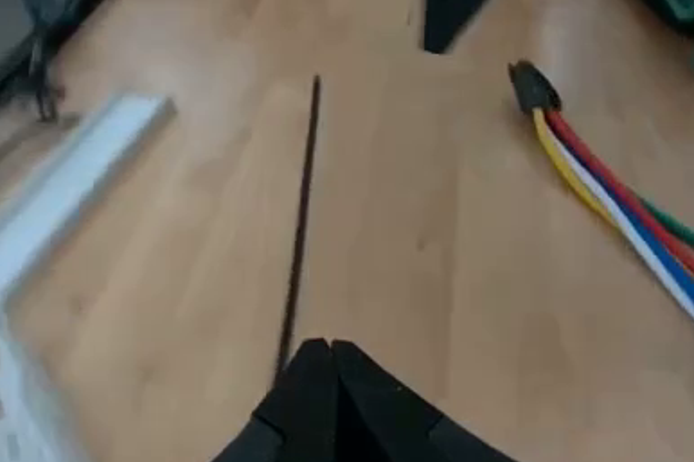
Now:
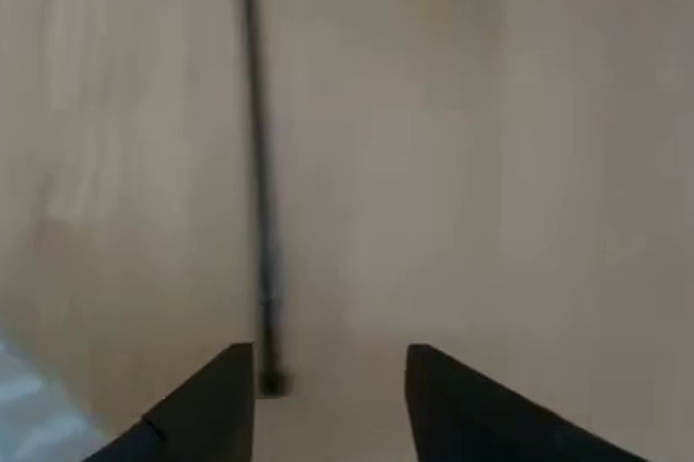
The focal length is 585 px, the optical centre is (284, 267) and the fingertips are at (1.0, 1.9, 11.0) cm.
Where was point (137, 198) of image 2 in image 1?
[197, 378]
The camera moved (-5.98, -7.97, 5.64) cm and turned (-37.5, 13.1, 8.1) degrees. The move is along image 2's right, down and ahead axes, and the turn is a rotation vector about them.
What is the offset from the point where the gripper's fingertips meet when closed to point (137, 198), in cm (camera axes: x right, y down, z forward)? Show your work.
In image 1: (197, 378)
Lens distortion: small
With the camera's turn undone = (197, 378) rotated by (37.5, -13.1, -8.1) degrees = (21, -9)
Shift in y = -9 - 198 = -207 px
Pixels from centre = -9 - 267 = -276 px
Depth = (focal length · move down - pixels from centre · move ahead) / shift = (585 · (-7.97) - (-276) · 5.64) / (-207) = (-4662.45 - (-1556.64)) / (-207) = -3105.81 / (-207) = 15.0 cm
Right of the camera = (x - centre x) · depth / focal length = (137 - 284) · 15.0 / 585 = -3.8 cm
Down from the camera = (y - centre y) · depth / focal length = (198 - 267) · 15.0 / 585 = -1.8 cm
From the fingertips = (right, down, depth) - fingertips = (-3.8, -1.8, 15.0) - (1.0, 1.9, 11.0) = (-4.8, -3.7, 4.0) cm
Is that point where the fingertips would close? no
